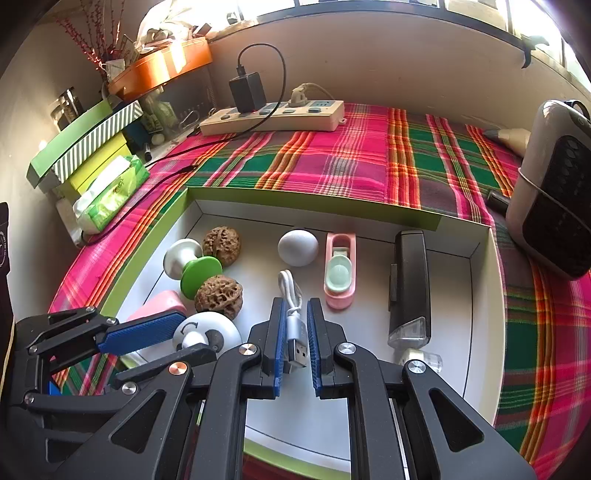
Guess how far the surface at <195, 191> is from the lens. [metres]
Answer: 0.184 metres.
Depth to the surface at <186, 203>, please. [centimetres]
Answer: 18.6 centimetres.
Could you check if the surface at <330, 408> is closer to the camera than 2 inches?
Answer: No.
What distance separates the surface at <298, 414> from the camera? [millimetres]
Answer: 98 millimetres.
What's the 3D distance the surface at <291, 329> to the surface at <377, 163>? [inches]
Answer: 7.5 inches.
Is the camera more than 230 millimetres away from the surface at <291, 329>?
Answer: No.
